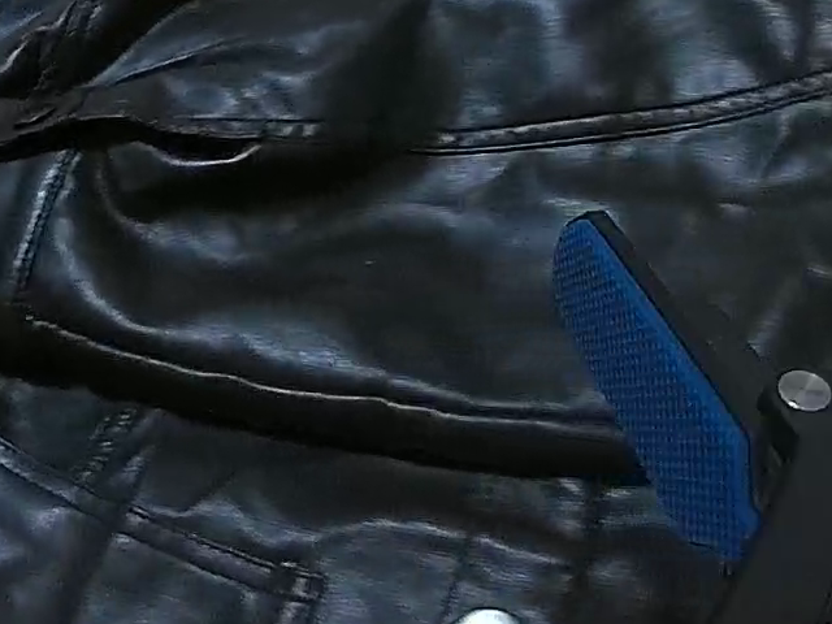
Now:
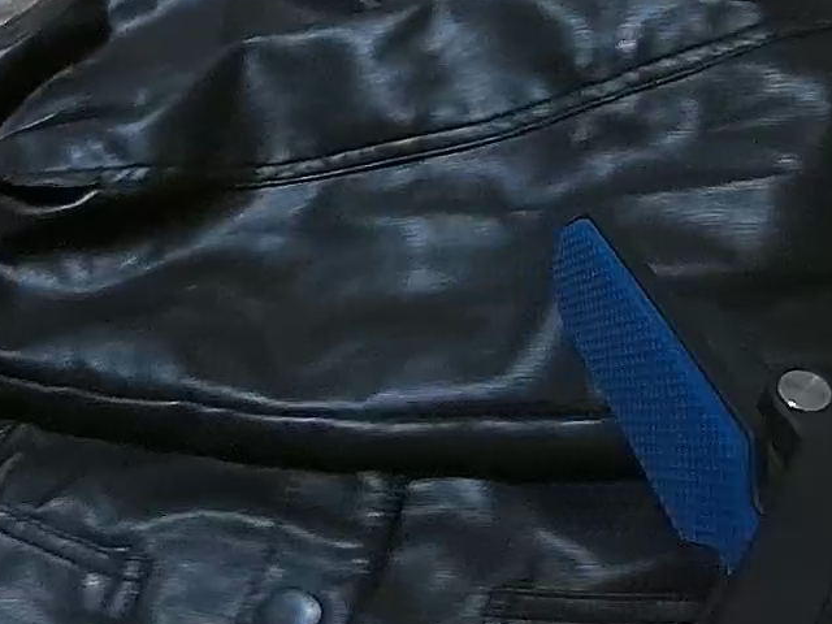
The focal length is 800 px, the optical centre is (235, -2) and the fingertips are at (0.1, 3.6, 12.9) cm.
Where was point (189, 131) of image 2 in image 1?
[364, 87]
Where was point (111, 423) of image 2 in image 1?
[271, 415]
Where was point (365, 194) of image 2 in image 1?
[556, 172]
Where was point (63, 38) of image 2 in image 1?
out of view
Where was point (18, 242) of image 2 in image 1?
[155, 198]
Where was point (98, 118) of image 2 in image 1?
[251, 62]
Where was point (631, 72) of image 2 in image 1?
out of view
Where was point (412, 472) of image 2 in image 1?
[608, 479]
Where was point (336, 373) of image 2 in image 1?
[531, 369]
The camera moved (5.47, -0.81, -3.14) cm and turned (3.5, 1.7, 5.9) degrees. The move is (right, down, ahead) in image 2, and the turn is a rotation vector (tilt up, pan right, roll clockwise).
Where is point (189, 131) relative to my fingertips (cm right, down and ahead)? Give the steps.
Match in image 1: (364, 87)
Lens distortion: small
Without the rotation = (364, 87) rotated by (-3.5, -1.7, -5.9) degrees = (352, 124)
Disparity in x = 352 - 189 = 163 px
Pixels from centre = 352 - 235 = 117 px
Depth = (focal length · move right - pixels from centre · move ahead) / disparity = (800 · 5.47 - 117 · (-3.14)) / 163 = (4376 - (-367.38)) / 163 = 4743.38 / 163 = 29.1 cm
Right of the camera = (x - centre x) · depth / focal length = (189 - 235) · 29.1 / 800 = -1.7 cm
Down from the camera = (y - centre y) · depth / focal length = (131 - (-2)) · 29.1 / 800 = 4.8 cm
From the fingertips = (right, down, depth) - fingertips = (-1.7, 4.8, 29.1) - (0.1, 3.6, 12.9) = (-1.8, 1.2, 16.2) cm
Between the fingers? no
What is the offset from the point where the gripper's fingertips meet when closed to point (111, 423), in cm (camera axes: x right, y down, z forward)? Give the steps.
Match in image 1: (271, 415)
Lens distortion: too large to triangulate
Depth by eye ≈ 21.9 cm
Right of the camera ≈ -3.8 cm
Down from the camera ≈ 13.1 cm
From the fingertips = (right, down, depth) - fingertips = (-3.8, 13.1, 21.9) - (0.1, 3.6, 12.9) = (-3.9, 9.5, 9.0) cm
Between the fingers? no
